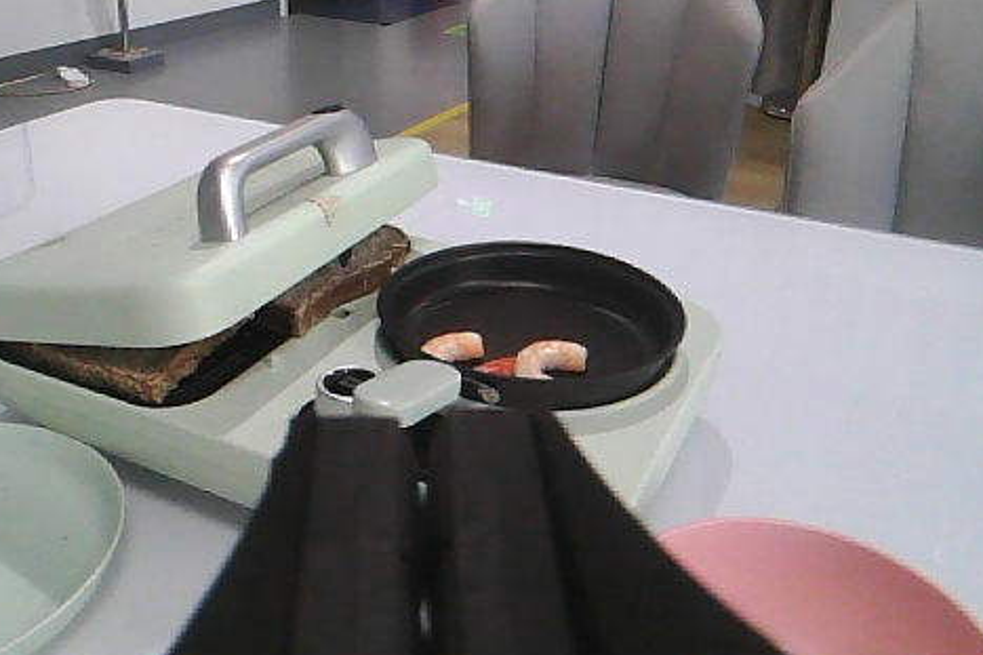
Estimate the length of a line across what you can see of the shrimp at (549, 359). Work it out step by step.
Real size: about 3.6 cm
Edge pixels: (516, 359), (586, 359)
Apparent size = 586 - 516 = 70 px
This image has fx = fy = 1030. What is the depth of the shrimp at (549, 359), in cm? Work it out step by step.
Distance = focal length * real size / apparent size = 1030 * 3.6 / 70 = 53.0 cm
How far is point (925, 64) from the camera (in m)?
1.241
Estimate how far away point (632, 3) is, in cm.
181.1
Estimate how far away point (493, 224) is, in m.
0.875
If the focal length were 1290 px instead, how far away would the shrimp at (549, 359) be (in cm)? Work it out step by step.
Distance = focal length * real size / apparent size = 1290 * 3.6 / 70 = 66.3 cm
